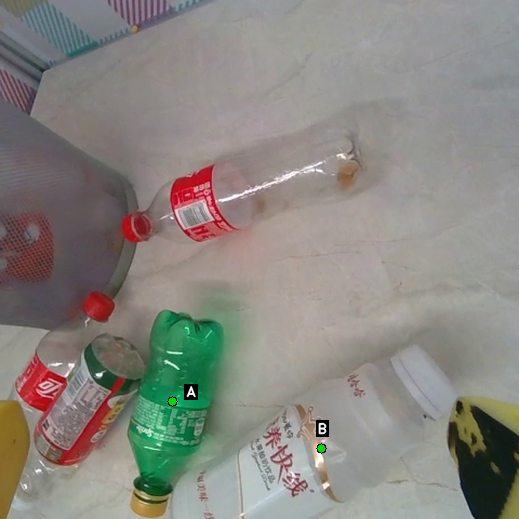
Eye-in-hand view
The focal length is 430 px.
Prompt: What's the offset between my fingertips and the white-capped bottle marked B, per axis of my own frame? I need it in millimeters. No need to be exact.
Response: right: 50 mm, down: 128 mm and forward: 100 mm

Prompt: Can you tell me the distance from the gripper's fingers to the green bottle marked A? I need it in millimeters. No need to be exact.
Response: 247 mm

